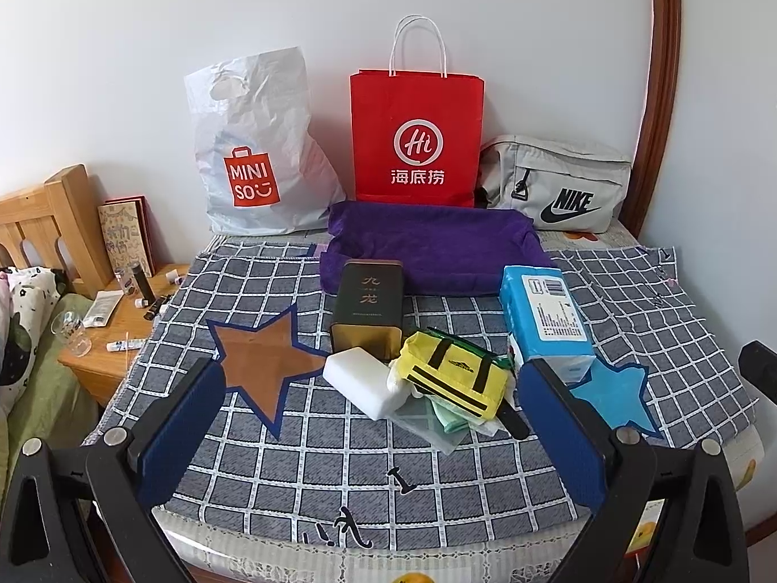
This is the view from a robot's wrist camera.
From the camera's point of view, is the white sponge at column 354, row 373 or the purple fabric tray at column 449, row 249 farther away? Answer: the purple fabric tray
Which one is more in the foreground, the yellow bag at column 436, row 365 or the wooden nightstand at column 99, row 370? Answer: the yellow bag
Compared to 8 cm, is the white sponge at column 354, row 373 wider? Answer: no
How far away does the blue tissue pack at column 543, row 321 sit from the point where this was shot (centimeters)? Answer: ~37.0 cm
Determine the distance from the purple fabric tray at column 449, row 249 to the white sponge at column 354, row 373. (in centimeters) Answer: ~31.7 cm
